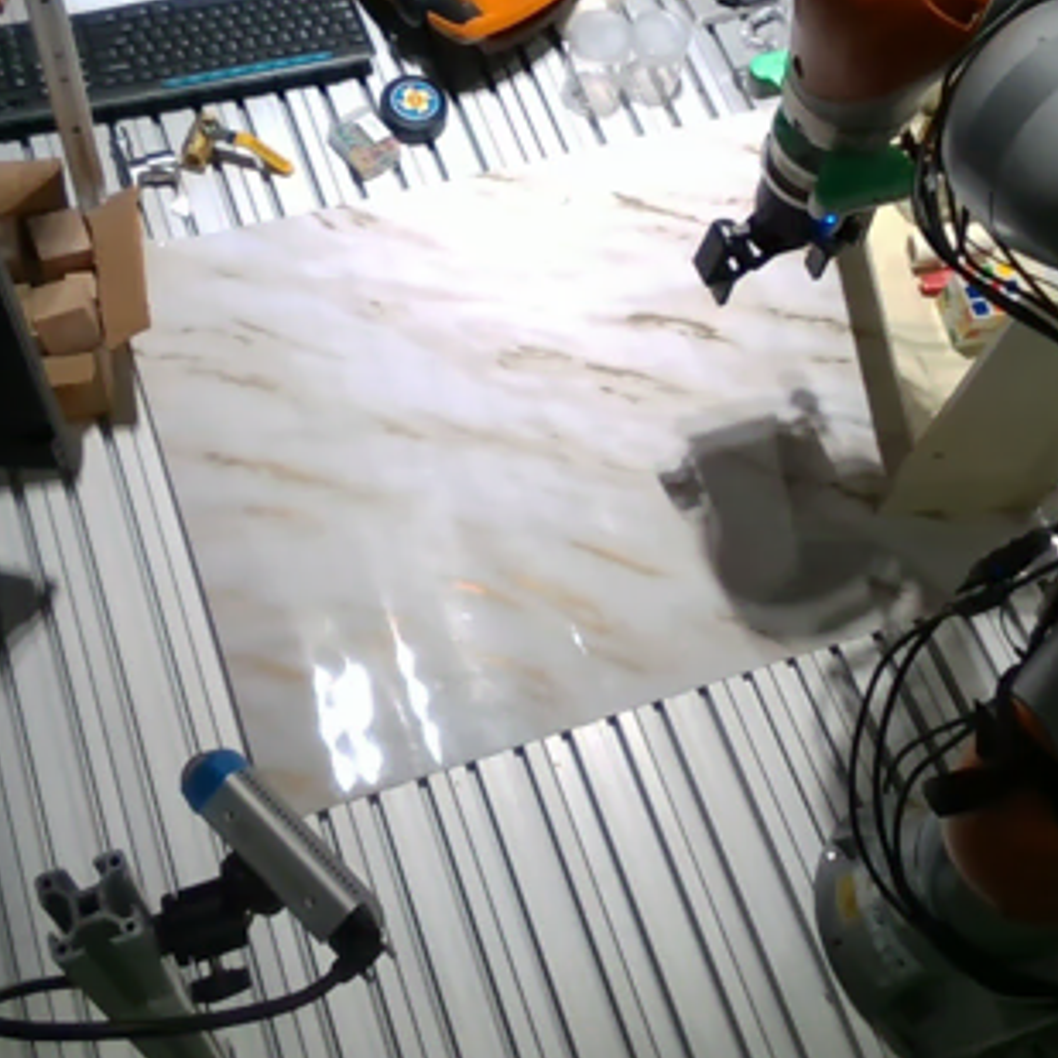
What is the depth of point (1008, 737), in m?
0.954
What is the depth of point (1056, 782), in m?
0.926
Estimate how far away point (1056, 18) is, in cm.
87.1
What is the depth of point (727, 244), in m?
1.238
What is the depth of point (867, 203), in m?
1.264
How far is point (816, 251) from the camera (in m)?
1.335
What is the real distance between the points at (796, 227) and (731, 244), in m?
0.054
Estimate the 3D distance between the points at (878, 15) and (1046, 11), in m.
0.122
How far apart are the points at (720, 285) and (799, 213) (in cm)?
12.5
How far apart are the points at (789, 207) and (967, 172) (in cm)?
30.9
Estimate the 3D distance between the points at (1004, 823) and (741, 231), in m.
0.514
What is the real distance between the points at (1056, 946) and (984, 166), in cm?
50.0
